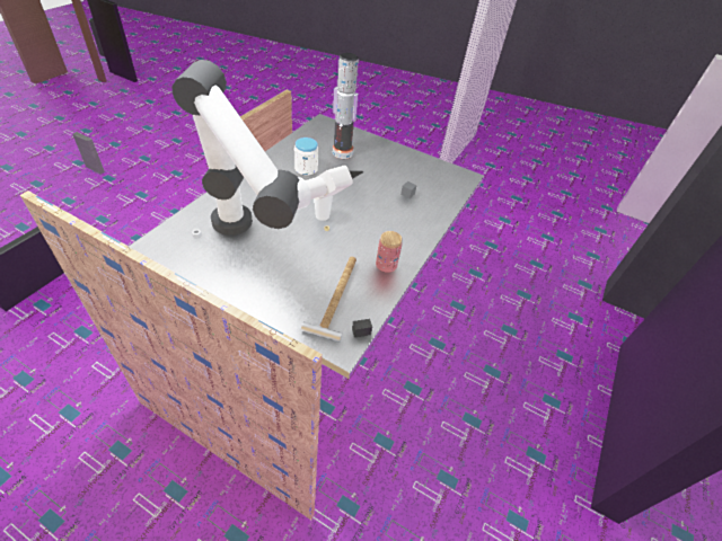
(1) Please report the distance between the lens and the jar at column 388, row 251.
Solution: 1.3 m.
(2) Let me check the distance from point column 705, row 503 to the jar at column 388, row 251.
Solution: 1.6 m.
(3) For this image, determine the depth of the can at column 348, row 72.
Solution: 1.6 m.
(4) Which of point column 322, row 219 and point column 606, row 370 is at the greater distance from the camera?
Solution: Point column 606, row 370.
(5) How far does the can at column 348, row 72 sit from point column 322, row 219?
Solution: 0.5 m.
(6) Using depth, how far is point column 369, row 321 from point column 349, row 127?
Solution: 0.9 m.
